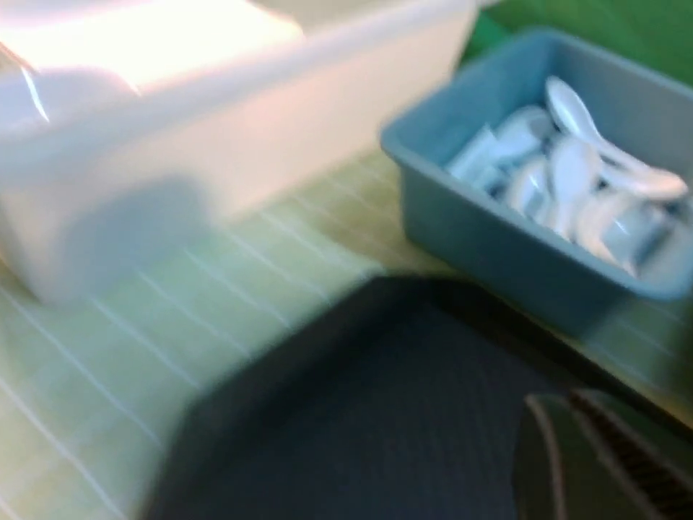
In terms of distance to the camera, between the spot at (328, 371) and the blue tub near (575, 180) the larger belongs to the blue tub near (575, 180).
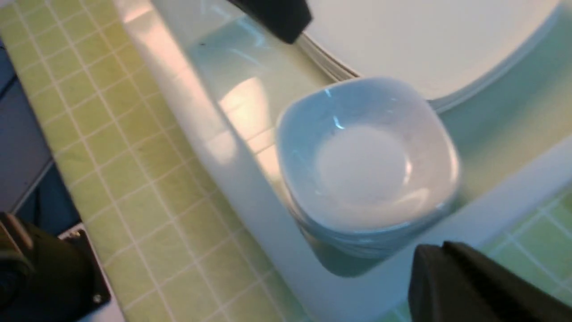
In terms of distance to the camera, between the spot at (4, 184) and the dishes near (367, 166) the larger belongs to the spot at (4, 184).
